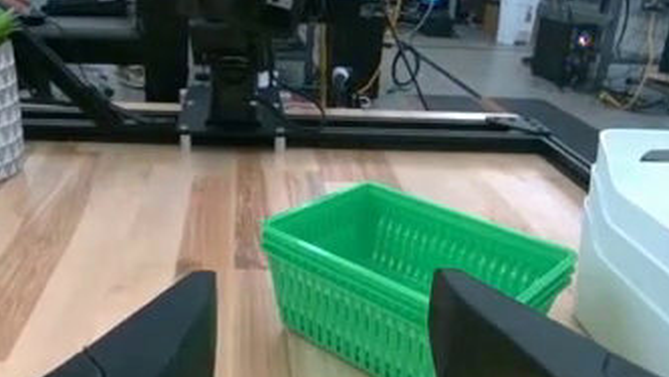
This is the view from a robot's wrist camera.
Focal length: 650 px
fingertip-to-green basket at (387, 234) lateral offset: 8.2 cm to the right.
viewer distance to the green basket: 48.0 cm.
